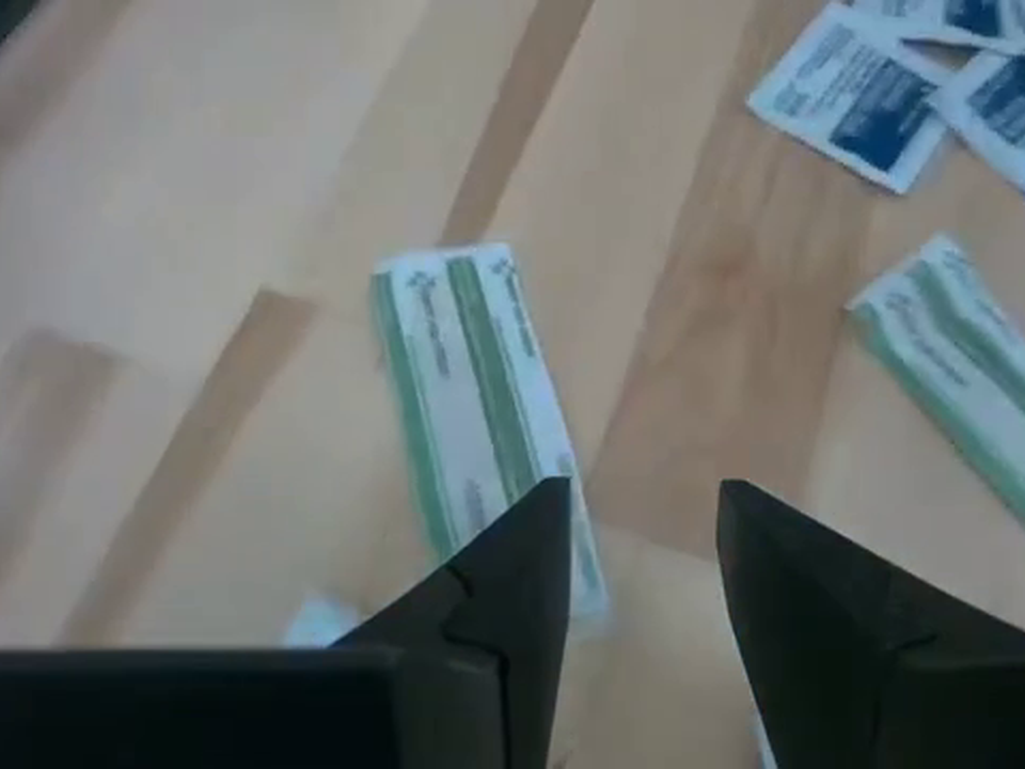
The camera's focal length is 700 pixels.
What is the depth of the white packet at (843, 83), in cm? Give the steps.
True size ≈ 4.6 cm
Endpoints: (789, 52), (939, 138)
Size in the image = sqrt((939 - 789)^2 + (138 - 52)^2) = 173 px
Distance = focal length * true size / size in the image = 700 * 4.6 / 173 = 18.6 cm
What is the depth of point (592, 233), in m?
0.166
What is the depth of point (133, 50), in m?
0.182
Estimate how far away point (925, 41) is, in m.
0.191
